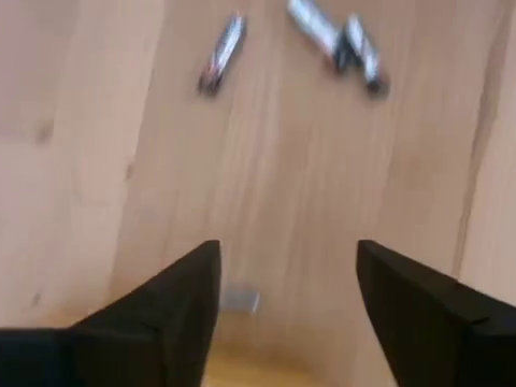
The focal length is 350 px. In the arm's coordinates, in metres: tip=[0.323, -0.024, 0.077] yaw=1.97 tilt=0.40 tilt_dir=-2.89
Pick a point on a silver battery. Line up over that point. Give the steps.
Silver battery: pixel (230, 42)
Spot straight below the gripper: (273, 239)
Error right in the image ≈ -0.024 m
Error up in the image ≈ 0.106 m
Image right, in the arm's axes = (cos(yaw), sin(yaw)) = (cos(1.97), sin(1.97)) = (-0.389, 0.921)
Image up, in the arm's axes = (-sin(yaw), cos(yaw)) = (-0.921, -0.389)
Move = error right × image right + error up × image up = -0.024 × (-0.389, 0.921) + 0.106 × (-0.921, -0.389) = (-0.088, -0.063) m
Goal = tip + move = (0.323, -0.024) + (-0.088, -0.063) = (0.235, -0.087) m
Length of the move = √((-0.088)² + (-0.063)²) = 0.108 m
Already lined up (within 0.02 m)? 0.108 ≥ 0.02, so no
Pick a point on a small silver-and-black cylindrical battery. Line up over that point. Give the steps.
Small silver-and-black cylindrical battery: pixel (311, 19)
Spot straight below the gripper: (273, 239)
Error right in the image ≈ 0.020 m
Error up in the image ≈ 0.119 m
Image right, in the arm's axes = (cos(yaw), sin(yaw)) = (cos(1.97), sin(1.97)) = (-0.389, 0.921)
Image up, in the arm's axes = (-sin(yaw), cos(yaw)) = (-0.921, -0.389)
Move = error right × image right + error up × image up = 0.020 × (-0.389, 0.921) + 0.119 × (-0.921, -0.389) = (-0.117, -0.028) m
Goal = tip + move = (0.323, -0.024) + (-0.117, -0.028) = (0.206, -0.052) m
Length of the move = √((-0.117)² + (-0.028)²) = 0.120 m
Already lined up (within 0.02 m)? 0.120 ≥ 0.02, so no
